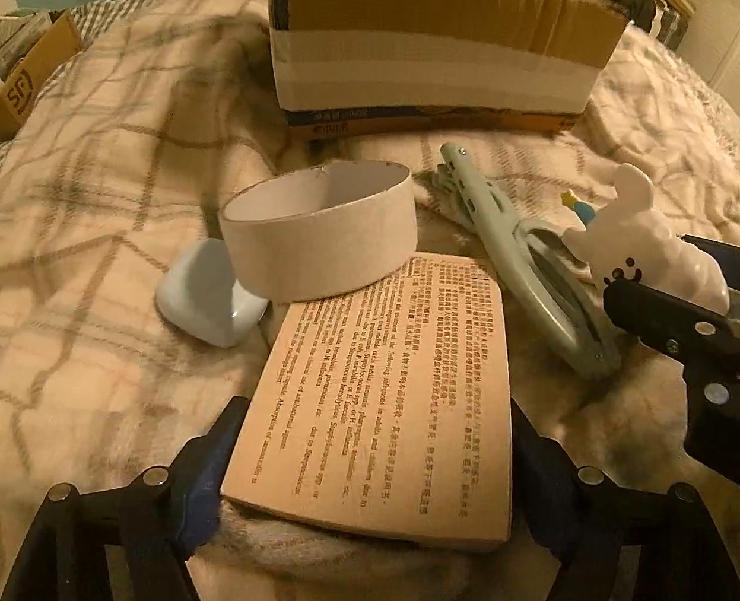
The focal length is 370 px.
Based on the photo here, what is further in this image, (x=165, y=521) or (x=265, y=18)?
(x=265, y=18)

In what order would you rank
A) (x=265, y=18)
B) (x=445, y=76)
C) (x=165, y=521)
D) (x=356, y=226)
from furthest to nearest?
(x=265, y=18), (x=445, y=76), (x=356, y=226), (x=165, y=521)

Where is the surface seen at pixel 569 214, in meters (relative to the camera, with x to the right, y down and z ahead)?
(0.106, -0.046, 0.171)

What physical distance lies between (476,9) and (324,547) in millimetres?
227

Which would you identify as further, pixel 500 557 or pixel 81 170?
pixel 81 170

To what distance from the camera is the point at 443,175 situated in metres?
0.169

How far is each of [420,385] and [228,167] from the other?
0.150m

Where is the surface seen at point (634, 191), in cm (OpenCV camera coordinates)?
(9.6, -4.0, 10.4)

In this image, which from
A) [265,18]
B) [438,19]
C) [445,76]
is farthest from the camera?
[265,18]

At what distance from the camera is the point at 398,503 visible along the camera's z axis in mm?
79

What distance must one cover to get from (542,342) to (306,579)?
0.119m

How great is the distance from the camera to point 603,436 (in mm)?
107

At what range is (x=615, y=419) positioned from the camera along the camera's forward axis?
10.8 cm

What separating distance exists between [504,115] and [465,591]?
0.245m

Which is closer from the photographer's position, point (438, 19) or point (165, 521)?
point (165, 521)

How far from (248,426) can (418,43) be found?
18.4cm

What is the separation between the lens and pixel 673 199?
19.6 centimetres

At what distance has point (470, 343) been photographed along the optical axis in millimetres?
110

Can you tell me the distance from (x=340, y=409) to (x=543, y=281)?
0.095 metres

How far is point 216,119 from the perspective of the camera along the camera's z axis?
0.582ft

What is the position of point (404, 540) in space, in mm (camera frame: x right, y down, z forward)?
(9, 62, 79)

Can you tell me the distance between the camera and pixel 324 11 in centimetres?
12.8

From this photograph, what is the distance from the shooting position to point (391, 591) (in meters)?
0.075
